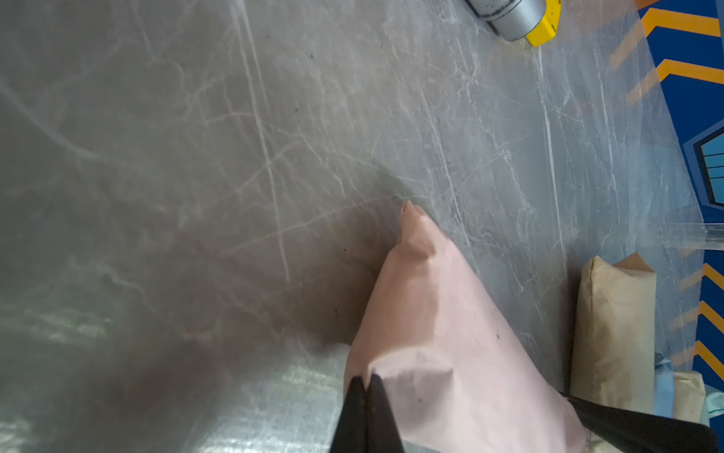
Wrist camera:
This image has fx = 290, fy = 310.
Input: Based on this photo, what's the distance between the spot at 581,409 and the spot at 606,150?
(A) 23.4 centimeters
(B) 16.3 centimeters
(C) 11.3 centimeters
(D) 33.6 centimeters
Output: A
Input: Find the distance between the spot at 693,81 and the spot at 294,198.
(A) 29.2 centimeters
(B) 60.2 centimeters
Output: B
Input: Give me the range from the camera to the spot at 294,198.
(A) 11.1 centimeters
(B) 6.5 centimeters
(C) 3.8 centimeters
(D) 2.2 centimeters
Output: A
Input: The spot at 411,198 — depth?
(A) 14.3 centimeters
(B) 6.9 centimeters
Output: A
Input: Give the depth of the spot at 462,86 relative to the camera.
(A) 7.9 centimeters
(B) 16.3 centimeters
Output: B
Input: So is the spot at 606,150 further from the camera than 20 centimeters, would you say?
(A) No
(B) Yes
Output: B
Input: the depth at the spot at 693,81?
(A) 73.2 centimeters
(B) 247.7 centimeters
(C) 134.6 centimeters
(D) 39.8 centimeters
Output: D
